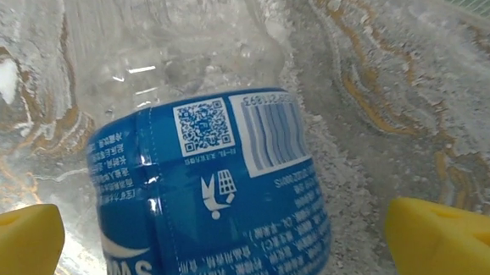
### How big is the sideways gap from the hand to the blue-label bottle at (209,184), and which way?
Left 3 mm.

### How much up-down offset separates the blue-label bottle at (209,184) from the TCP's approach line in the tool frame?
Up 25 mm.

